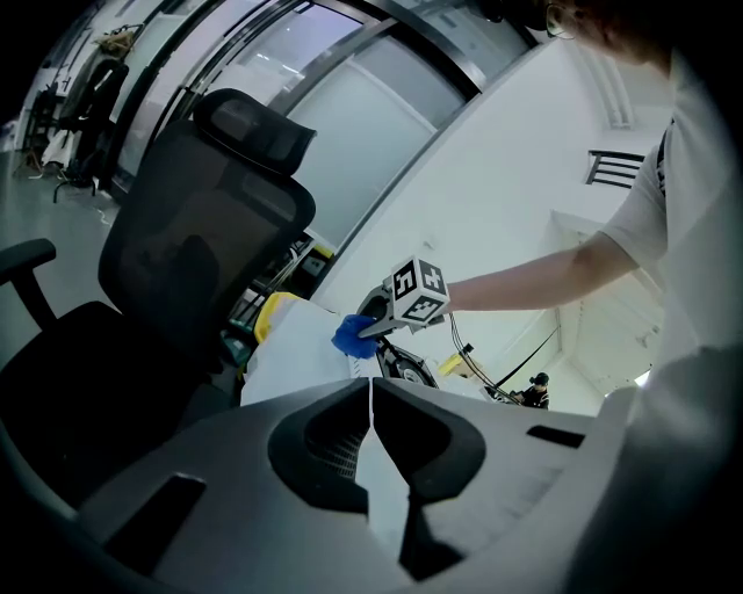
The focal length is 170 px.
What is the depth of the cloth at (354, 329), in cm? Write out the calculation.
Real size: about 9.0 cm
Endpoints: (354, 314), (354, 357)
Size in the image = 357 - 314 = 43 px
Distance = focal length * real size / size in the image = 170 * 9.0 / 43 = 35.6 cm
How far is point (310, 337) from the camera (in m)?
0.400
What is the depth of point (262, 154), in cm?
30.3
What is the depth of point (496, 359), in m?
1.979
